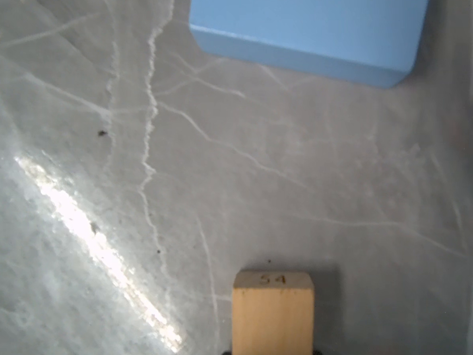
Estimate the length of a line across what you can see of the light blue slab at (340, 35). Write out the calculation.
Physical span: about 5.8 cm
Opposite edges: (192, 35), (421, 35)
Apparent span = 421 - 192 = 229 px
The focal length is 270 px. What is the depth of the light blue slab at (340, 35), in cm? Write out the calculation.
Distance = focal length * physical span / apparent span = 270 * 5.8 / 229 = 6.8 cm
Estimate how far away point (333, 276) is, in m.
0.090
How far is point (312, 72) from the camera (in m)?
0.080
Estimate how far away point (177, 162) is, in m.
0.086
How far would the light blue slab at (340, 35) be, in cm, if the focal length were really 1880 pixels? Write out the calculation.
Distance = focal length * physical span / apparent span = 1880 * 5.8 / 229 = 47.6 cm
